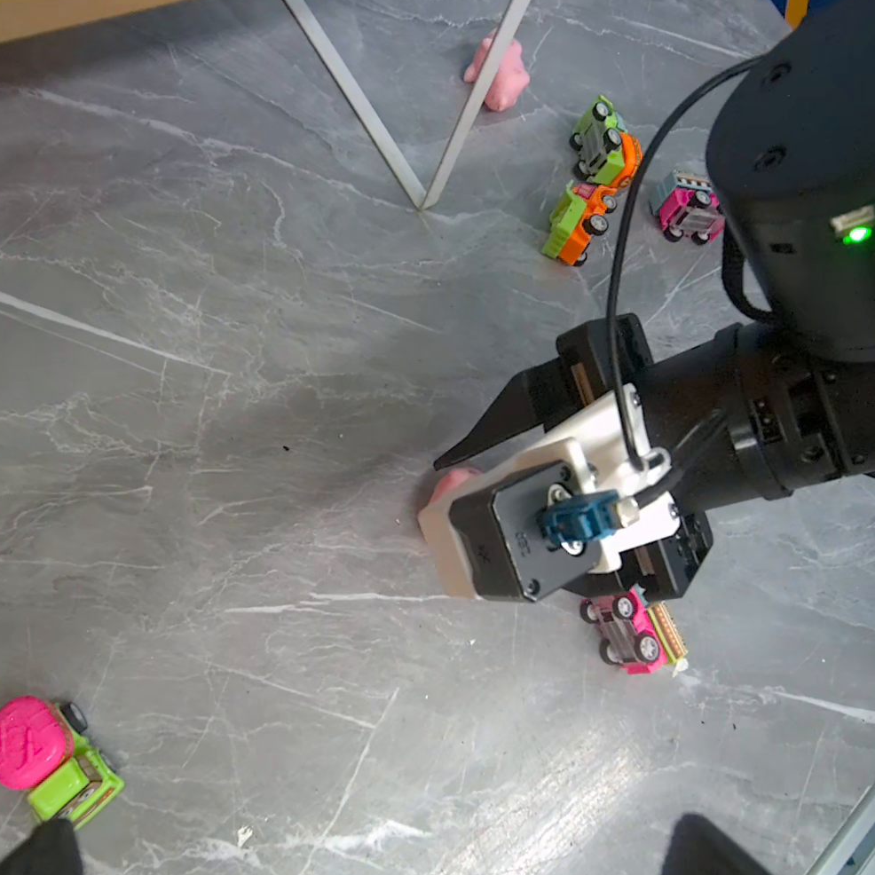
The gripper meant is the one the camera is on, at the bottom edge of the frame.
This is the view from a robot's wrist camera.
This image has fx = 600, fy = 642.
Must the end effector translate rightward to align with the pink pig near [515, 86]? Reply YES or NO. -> YES
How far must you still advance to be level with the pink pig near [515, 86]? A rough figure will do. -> 40 cm
